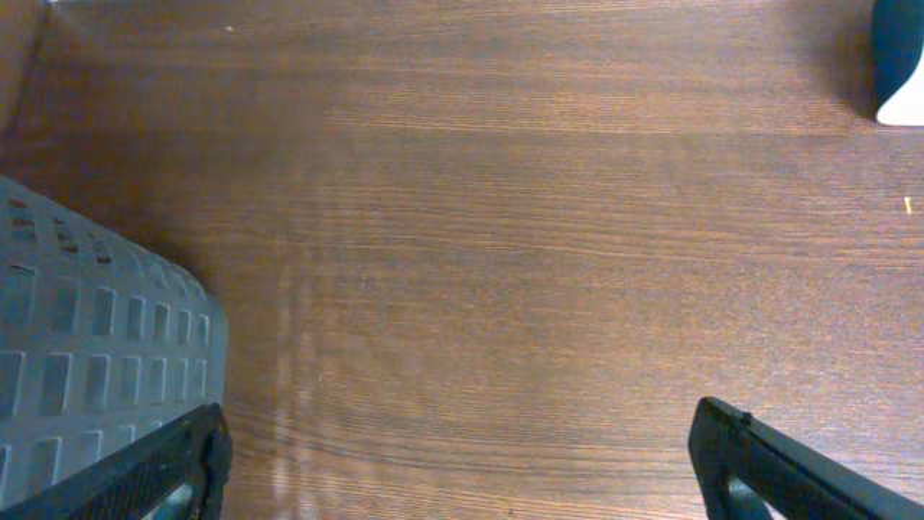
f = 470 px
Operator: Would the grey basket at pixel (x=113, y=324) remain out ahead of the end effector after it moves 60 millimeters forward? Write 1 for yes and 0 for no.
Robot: 1
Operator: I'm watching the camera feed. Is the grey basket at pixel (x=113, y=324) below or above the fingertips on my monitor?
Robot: above
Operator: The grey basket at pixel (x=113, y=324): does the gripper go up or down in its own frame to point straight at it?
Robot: down
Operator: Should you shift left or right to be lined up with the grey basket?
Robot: left
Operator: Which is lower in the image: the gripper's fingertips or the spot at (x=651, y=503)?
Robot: the spot at (x=651, y=503)
